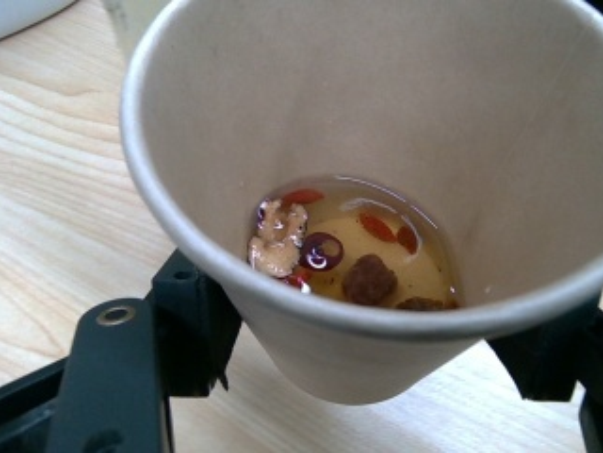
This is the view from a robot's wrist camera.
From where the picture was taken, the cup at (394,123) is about 11 cm away.
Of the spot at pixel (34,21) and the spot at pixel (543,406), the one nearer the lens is the spot at pixel (543,406).
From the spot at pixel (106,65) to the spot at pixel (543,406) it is 31 cm.
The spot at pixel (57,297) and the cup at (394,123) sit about 16 cm from each other.
